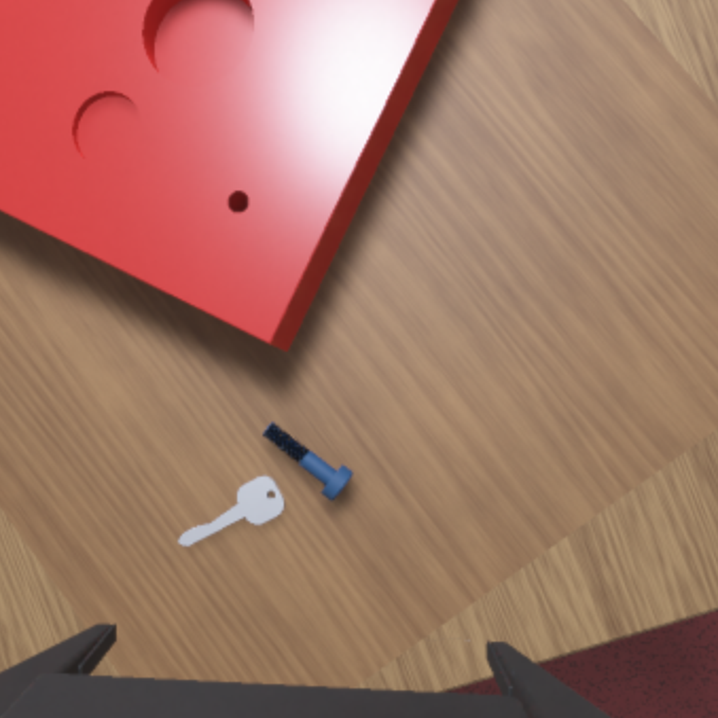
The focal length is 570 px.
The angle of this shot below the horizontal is 84 degrees.
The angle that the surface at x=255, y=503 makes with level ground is 1 degree.
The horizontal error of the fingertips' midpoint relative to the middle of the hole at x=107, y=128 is 7.5 inches.
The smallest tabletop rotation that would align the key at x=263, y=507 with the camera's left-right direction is 28 degrees.
